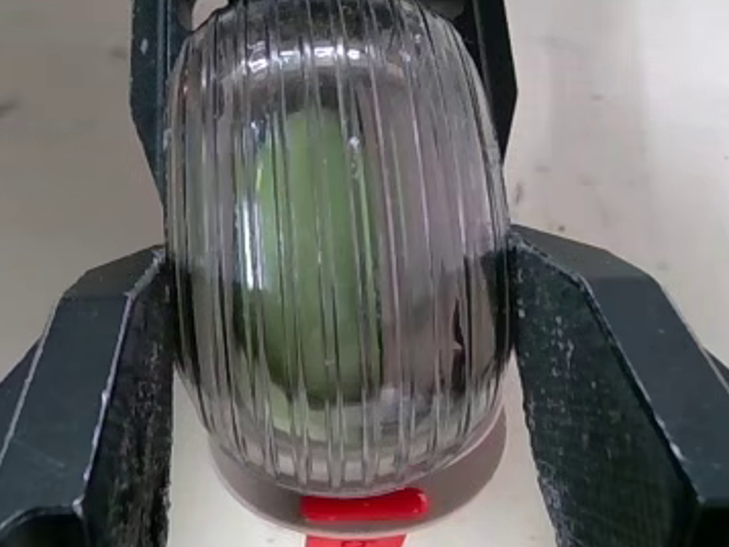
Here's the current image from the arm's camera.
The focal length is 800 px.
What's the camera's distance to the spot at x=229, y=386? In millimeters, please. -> 90mm.
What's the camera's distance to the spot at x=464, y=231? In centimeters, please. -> 9.2cm.
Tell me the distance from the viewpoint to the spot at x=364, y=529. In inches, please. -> 3.8in.
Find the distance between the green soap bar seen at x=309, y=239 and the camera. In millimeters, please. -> 86mm.
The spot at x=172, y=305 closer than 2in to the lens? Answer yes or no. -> No.
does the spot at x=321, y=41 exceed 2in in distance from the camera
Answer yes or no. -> Yes.
